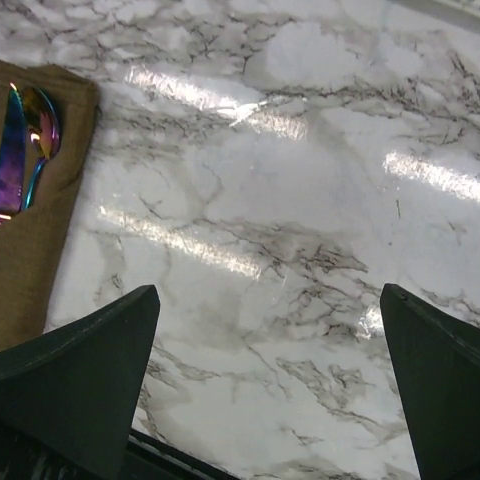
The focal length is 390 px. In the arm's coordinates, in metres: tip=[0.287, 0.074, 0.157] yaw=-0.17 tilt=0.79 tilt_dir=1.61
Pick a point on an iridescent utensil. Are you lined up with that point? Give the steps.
Iridescent utensil: at (11, 167)
Where the gripper would land if lowered vertically: (314, 249)
Offset right in the image ~ -0.233 m
Offset up in the image ~ 0.062 m
Image right, in the arm's axes = (cos(yaw), sin(yaw)) = (cos(-0.17), sin(-0.17)) = (0.986, -0.169)
Image up, in the arm's axes = (-sin(yaw), cos(yaw)) = (0.169, 0.986)
Move = offset right * image right + offset up * image up = -0.233 * (0.986, -0.169) + 0.062 * (0.169, 0.986) = (-0.219, 0.101) m
Goal = tip + move = (0.287, 0.074) + (-0.219, 0.101) = (0.068, 0.175) m
Length of the move = sqrt((-0.219)**2 + 0.101**2) = 0.241 m
Lined up (within 0.02 m)? 0.241 >= 0.02, so no
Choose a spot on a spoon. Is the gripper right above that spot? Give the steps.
Spoon: at (39, 114)
Where the gripper would land if lowered vertically: (314, 249)
Offset right in the image ~ -0.201 m
Offset up in the image ~ 0.100 m
Image right, in the arm's axes = (cos(yaw), sin(yaw)) = (cos(-0.17), sin(-0.17)) = (0.986, -0.169)
Image up, in the arm's axes = (-sin(yaw), cos(yaw)) = (0.169, 0.986)
Move = offset right * image right + offset up * image up = -0.201 * (0.986, -0.169) + 0.100 * (0.169, 0.986) = (-0.181, 0.133) m
Goal = tip + move = (0.287, 0.074) + (-0.181, 0.133) = (0.106, 0.207) m
Length of the move = sqrt((-0.181)**2 + 0.133**2) = 0.225 m
Lined up (within 0.02 m)? 0.225 >= 0.02, so no
